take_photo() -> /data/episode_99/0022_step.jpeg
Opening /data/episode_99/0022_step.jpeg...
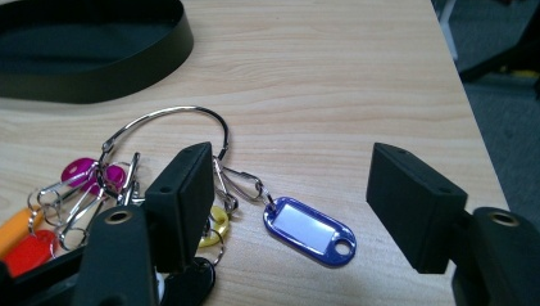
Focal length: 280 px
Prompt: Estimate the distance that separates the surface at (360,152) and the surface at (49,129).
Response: Estimated: 23.3 cm.

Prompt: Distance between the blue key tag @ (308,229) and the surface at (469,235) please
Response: Roughly 7.8 cm.

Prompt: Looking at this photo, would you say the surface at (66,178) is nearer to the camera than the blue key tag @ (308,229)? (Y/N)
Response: N

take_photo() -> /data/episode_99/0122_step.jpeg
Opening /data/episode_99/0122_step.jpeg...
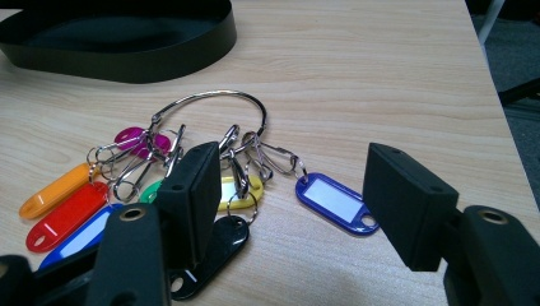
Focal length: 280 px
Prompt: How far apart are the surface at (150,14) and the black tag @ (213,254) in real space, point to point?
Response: It's about 36.0 cm.

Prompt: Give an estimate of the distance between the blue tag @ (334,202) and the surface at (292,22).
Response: 24.7 cm

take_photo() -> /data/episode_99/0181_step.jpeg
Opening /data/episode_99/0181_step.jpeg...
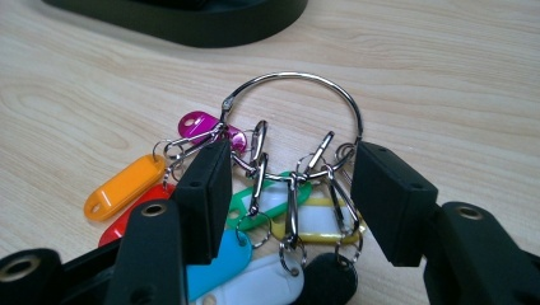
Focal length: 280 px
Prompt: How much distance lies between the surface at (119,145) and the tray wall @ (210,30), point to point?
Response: Straight line: 10.3 cm.

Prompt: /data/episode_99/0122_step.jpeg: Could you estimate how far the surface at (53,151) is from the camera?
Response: 20.1 cm from the camera.

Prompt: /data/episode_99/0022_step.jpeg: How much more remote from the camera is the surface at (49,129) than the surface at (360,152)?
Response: By about 4.7 cm.

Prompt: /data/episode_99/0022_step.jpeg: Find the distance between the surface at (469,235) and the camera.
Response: I'd estimate 6.5 cm.

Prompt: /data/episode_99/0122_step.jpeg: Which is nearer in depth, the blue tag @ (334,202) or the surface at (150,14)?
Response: Should be the blue tag @ (334,202).

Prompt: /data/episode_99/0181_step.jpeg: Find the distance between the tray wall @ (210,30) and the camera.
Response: I'd estimate 20.0 cm.

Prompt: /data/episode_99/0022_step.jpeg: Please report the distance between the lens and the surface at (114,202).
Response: Looks like 16.1 cm.

